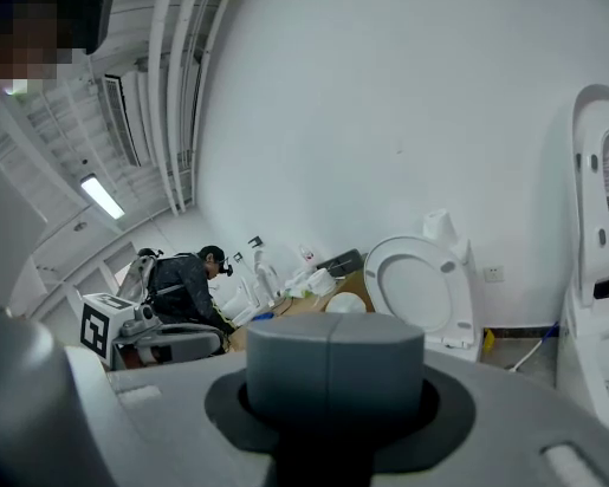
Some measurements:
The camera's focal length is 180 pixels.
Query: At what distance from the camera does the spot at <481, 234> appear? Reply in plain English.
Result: 47.9 centimeters or so.
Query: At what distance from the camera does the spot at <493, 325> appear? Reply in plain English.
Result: 53.8 centimeters or so.
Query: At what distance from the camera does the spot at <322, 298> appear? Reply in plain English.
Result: 82.1 centimeters or so.
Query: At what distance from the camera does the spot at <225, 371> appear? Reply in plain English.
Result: 6.6 centimeters or so.
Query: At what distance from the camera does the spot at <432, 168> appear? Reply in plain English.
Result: 53.0 centimeters or so.
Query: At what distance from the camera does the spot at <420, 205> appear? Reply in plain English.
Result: 62.9 centimeters or so.
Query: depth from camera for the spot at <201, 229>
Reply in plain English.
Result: Roughly 379.1 centimeters from the viewpoint.
